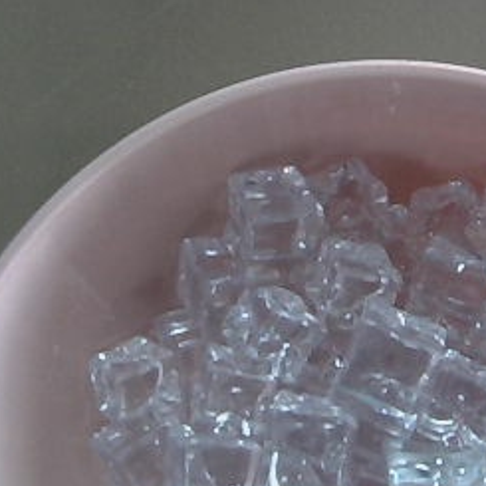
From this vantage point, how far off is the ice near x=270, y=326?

24.6cm

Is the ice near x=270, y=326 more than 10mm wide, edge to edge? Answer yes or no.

yes

